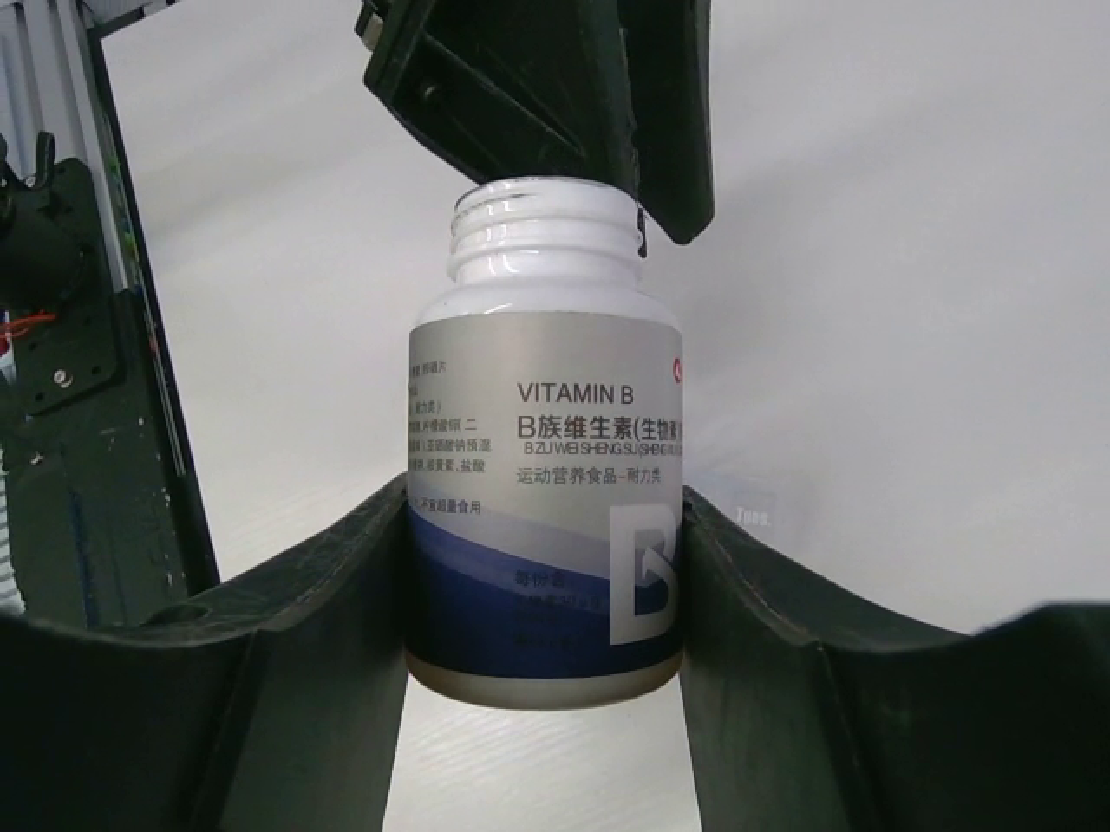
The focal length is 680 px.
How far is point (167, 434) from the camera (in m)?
0.424
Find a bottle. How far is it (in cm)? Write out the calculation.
Location: (545, 364)
Edge pixels: (543, 177), (543, 708)
Span in pixels = 708 - 177 = 531 px
Physical span ≈ 8.3 cm
Distance = focal length × physical span / span in pixels = 680 × 8.3 / 531 = 10.6 cm
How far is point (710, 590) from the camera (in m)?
0.101
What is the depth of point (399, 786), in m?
0.329
